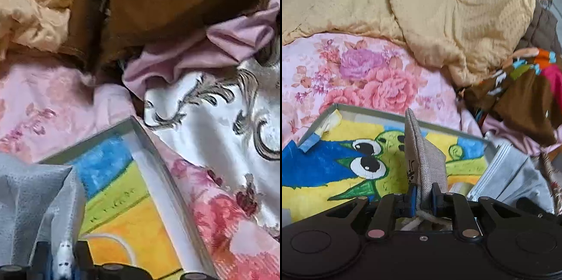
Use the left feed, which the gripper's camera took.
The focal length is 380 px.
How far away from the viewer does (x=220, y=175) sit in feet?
0.912

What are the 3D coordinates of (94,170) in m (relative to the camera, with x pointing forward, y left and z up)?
(0.337, 0.040, -0.028)

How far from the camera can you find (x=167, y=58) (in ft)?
1.215

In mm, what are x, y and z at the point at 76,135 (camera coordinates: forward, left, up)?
(439, 73, 6)

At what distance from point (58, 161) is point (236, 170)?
16.9 centimetres

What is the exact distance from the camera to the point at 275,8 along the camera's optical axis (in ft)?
0.937

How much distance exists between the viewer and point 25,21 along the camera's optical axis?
1.616 ft

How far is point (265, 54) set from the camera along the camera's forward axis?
1.028ft

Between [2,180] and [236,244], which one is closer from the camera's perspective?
[2,180]

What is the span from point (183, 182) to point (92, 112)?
0.751 ft

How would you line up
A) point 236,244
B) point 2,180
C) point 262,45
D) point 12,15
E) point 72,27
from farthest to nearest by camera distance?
point 12,15 → point 72,27 → point 262,45 → point 236,244 → point 2,180

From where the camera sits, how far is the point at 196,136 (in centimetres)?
32.3

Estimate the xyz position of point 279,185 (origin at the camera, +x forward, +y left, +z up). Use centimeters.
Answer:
(22.3, -8.7, -2.7)

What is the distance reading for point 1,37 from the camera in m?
0.499

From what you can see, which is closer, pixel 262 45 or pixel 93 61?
pixel 262 45

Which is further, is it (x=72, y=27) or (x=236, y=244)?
(x=72, y=27)

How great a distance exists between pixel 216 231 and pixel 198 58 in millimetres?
184

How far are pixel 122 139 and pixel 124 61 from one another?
135mm

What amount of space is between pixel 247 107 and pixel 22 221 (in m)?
0.195

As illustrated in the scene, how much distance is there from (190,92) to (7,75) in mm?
295

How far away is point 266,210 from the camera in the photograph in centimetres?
22.9

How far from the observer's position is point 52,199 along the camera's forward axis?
0.146 metres

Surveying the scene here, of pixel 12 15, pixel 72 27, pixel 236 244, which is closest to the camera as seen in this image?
pixel 236 244
